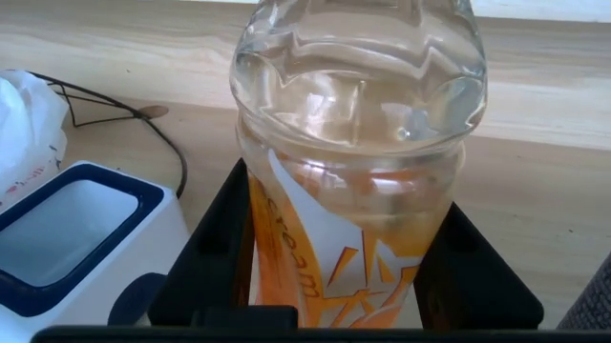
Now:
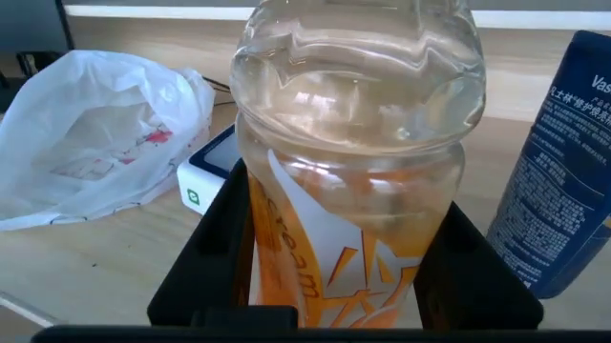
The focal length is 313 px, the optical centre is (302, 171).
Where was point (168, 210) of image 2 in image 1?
out of view
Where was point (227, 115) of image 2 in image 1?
[102, 139]
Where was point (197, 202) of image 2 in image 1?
out of view
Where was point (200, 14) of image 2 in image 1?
out of view
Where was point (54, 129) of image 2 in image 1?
out of view
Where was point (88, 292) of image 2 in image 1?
out of view
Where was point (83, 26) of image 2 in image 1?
out of view
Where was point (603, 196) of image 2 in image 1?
out of view
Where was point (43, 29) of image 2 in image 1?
out of view
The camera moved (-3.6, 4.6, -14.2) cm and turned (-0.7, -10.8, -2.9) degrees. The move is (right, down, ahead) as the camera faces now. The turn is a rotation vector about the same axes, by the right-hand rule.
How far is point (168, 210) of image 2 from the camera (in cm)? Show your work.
Match in image 1: out of view, so can't triangulate
Estimated depth ≈ 36.4 cm
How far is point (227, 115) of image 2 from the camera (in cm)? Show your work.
Match in image 1: (102, 139)
Lens distortion: small
Corrected for the turn = (102, 139) rotated by (0.7, 10.8, 2.9) degrees = (178, 130)
Parallax in x = 178 - 227 = -49 px
Pixels from centre = 178 - 302 = -124 px
Depth = (focal length · move right - pixels from centre · move ahead) / parallax = (313 · (-3.6) - (-124) · (-14.2)) / (-49) = (-1126.8 - 1760.8) / (-49) = -2887.6 / (-49) = 58.9 cm
